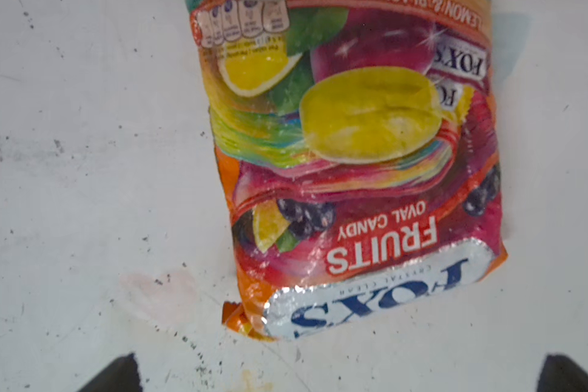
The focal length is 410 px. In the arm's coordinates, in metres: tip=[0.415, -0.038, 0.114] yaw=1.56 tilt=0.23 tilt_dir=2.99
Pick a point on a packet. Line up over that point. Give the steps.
Packet: at (349, 77)
Spot straight below the gripper: (330, 262)
Offset right in the picture ≈ 0.006 m
Offset up in the picture ≈ 0.061 m
Picture right, in the arm's axes = (cos(yaw), sin(yaw)) = (cos(1.56), sin(1.56)) = (0.011, 1.000)
Picture up, in the arm's axes = (-sin(yaw), cos(yaw)) = (-1.000, 0.011)
Move = offset right × picture right + offset up × picture up = 0.006 × (0.011, 1.000) + 0.061 × (-1.000, 0.011) = (-0.061, 0.007) m
Goal = tip + move = (0.415, -0.038) + (-0.061, 0.007) = (0.354, -0.031) m
Distance to move = √((-0.061)² + 0.007²) = 0.061 m
Lined up before the move (within 0.02 m)? 0.061 ≥ 0.02, so no
